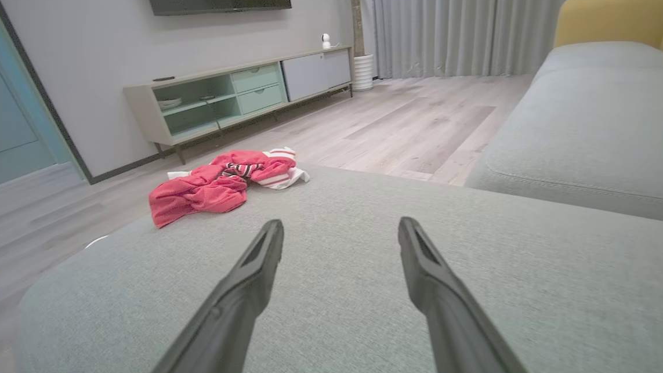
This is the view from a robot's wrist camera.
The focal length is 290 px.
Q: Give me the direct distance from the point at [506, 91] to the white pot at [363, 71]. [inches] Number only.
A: 57.7
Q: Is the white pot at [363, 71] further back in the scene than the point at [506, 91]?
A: Yes
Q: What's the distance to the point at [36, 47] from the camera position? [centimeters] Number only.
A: 150.8
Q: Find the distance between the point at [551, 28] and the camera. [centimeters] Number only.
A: 269.6
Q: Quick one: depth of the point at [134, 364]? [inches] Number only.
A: 9.0
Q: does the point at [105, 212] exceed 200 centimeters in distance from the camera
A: No
